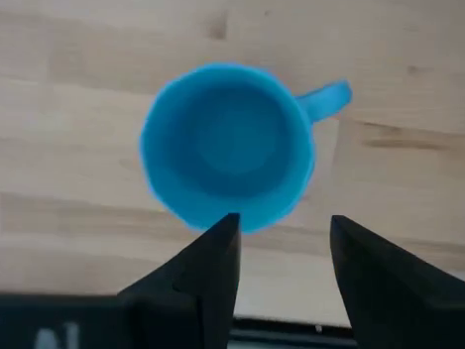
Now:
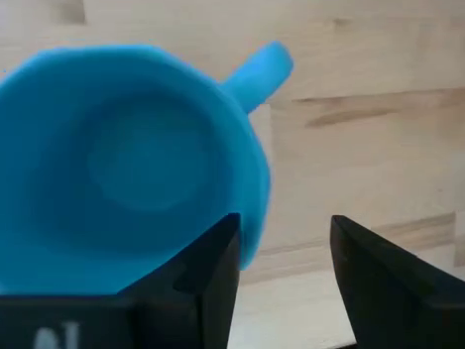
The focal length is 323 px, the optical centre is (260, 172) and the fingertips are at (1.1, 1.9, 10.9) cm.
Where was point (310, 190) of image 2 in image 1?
[351, 195]
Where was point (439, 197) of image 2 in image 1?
out of view
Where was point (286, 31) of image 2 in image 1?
[370, 67]
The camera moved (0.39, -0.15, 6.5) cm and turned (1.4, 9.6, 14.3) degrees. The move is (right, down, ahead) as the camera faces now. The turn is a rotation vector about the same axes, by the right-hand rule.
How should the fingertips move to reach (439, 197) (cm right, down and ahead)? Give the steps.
In image 1: out of view, so can't triangulate
Estimated depth ≈ 25.3 cm
Right of the camera ≈ 14.2 cm
Down from the camera ≈ 2.0 cm
From the fingertips = (right, down, depth) - fingertips = (14.2, 2.0, 25.3) - (1.1, 1.9, 10.9) = (13.1, 0.1, 14.4) cm
Would the fingertips close on that exact spot? no
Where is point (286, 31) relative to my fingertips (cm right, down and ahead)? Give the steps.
In image 1: (370, 67)
Lens distortion: small
Without the rotation = (370, 67) rotated by (-1.4, -9.6, -14.3) degrees = (286, 63)
Shift in y = 63 - 31 = 32 px
Pixels from centre = 63 - 172 = -109 px
Depth = (focal length × move down - pixels from centre × move ahead) / shift = (323 × (-0.15) - (-109) × 6.5) / 32 = (-48.45 - (-708.5)) / 32 = 660.05 / 32 = 20.6 cm
Right of the camera = (x - centre x) × depth / focal length = (286 - 260) × 20.6 / 323 = 1.7 cm
Down from the camera = (y - centre y) × depth / focal length = (31 - 172) × 20.6 / 323 = -9.0 cm
From the fingertips = (right, down, depth) - fingertips = (1.7, -9.0, 20.6) - (1.1, 1.9, 10.9) = (0.6, -10.9, 9.7) cm
Would the fingertips close on that exact spot? no
